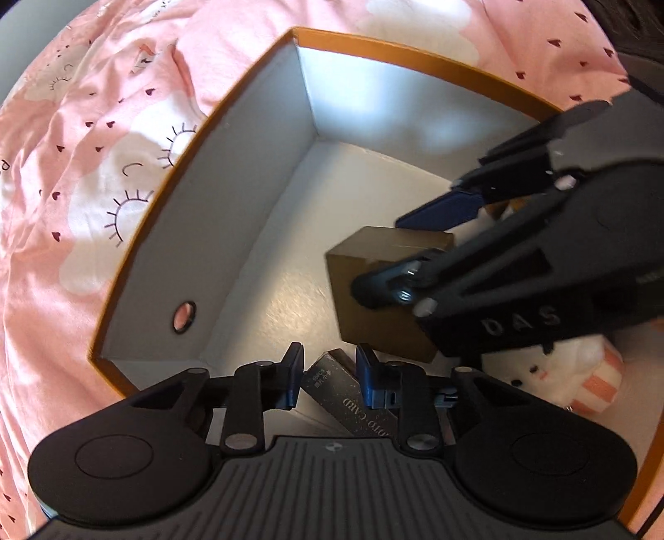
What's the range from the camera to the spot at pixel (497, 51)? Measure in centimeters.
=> Roughly 19.2 cm.
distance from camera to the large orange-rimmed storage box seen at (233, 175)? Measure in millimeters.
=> Estimated at 167 mm.
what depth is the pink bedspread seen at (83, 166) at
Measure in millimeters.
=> It's roughly 237 mm from the lens.
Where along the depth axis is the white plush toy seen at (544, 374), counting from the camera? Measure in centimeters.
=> It's roughly 13.2 cm from the lens.
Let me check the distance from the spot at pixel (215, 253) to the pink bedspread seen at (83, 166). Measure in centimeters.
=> Straight line: 22.7 cm.
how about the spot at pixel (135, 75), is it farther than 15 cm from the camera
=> yep
